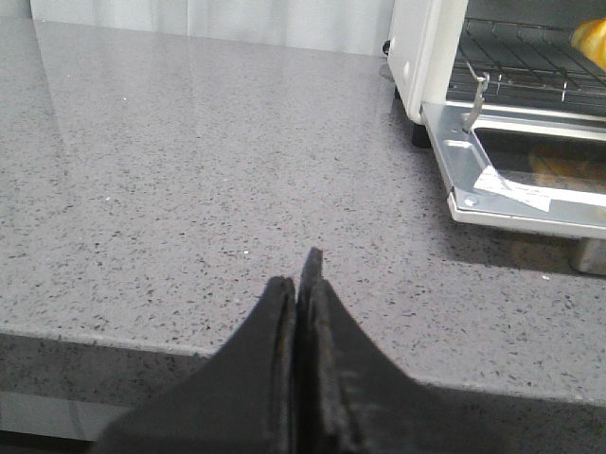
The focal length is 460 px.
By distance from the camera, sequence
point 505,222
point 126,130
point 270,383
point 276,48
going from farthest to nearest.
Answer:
point 276,48 > point 126,130 > point 505,222 > point 270,383

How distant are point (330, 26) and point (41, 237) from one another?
0.590 meters

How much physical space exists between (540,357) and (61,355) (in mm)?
197

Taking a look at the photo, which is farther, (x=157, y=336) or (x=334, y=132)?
(x=334, y=132)

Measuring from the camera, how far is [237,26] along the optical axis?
73.2 cm

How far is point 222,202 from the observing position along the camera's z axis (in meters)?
0.289

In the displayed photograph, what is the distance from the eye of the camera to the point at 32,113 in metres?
0.396

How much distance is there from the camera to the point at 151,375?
7.47 inches

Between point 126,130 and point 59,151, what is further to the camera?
point 126,130

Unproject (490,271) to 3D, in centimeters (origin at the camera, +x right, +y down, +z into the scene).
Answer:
(9.8, 3.5, 24.7)

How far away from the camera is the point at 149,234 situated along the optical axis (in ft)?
0.830

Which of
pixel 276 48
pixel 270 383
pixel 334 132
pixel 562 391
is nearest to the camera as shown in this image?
pixel 270 383

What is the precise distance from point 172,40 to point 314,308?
2.276ft

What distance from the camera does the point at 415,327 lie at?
20.5 centimetres

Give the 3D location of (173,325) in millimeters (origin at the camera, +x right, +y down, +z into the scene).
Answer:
(-55, 50, 196)

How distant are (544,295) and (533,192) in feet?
0.189

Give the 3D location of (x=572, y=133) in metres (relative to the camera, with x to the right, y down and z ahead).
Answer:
(0.196, -0.053, 0.341)

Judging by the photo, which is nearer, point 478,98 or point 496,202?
point 496,202

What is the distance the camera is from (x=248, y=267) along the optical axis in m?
0.234

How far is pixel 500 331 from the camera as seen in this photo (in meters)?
0.208

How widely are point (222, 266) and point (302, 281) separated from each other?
11.1 cm

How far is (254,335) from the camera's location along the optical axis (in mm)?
87

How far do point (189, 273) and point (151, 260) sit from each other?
0.023 metres
